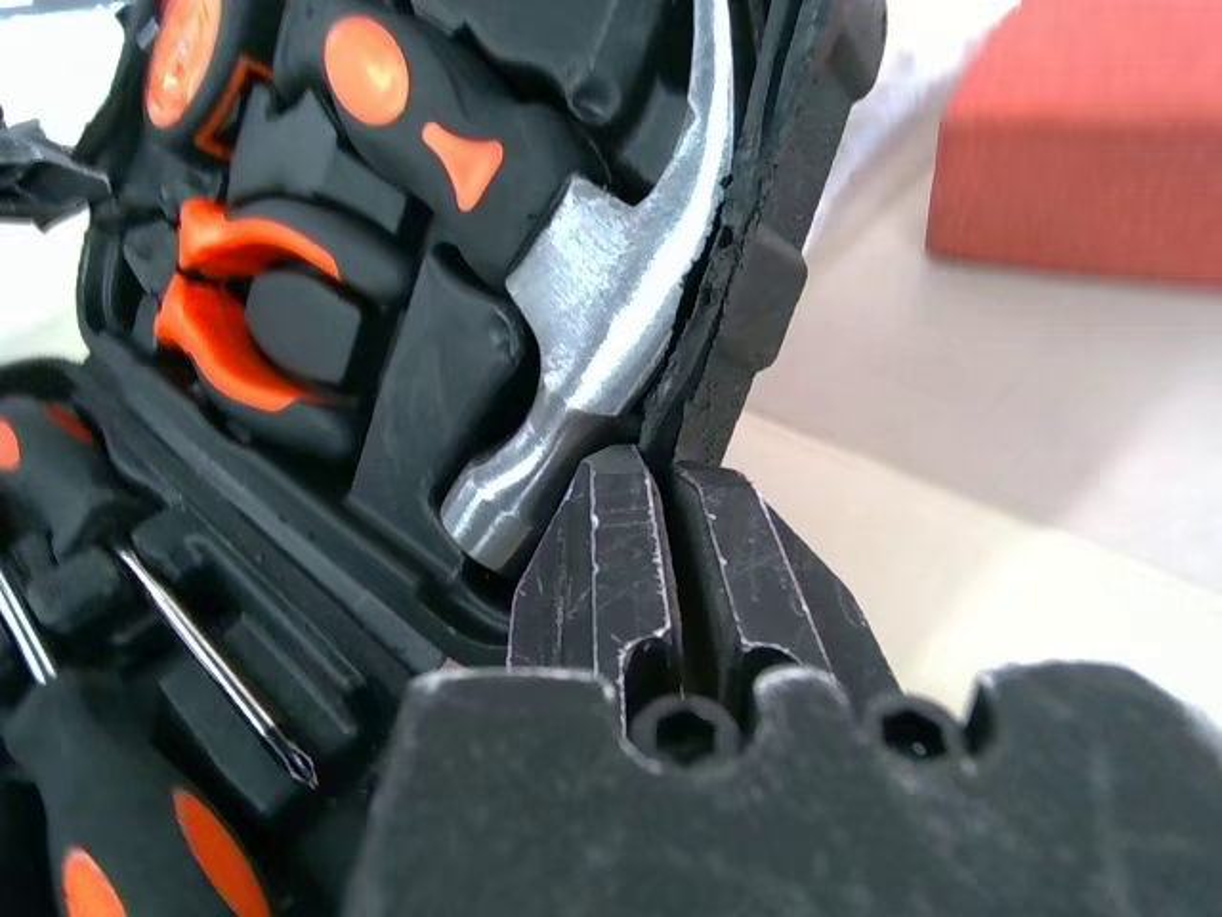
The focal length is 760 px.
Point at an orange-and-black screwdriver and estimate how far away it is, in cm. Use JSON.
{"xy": [426, 109], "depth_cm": 13.0}
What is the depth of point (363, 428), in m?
0.15
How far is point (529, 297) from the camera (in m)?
0.12
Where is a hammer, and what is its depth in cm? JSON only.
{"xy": [596, 285], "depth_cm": 10.9}
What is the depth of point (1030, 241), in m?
0.23
